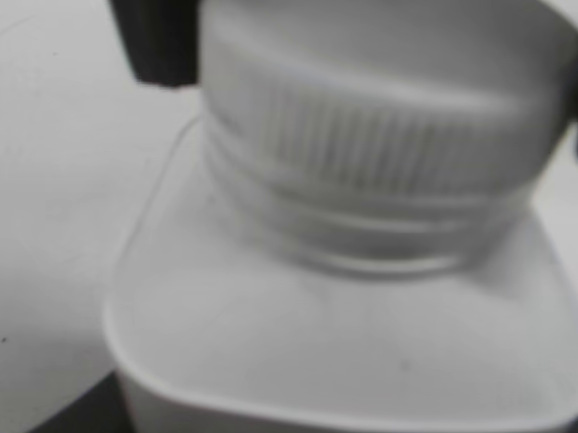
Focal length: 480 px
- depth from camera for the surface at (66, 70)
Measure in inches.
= 10.4
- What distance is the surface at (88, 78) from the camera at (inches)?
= 10.3
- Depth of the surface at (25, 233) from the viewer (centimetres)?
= 18.6
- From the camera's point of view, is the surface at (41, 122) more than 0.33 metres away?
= No.
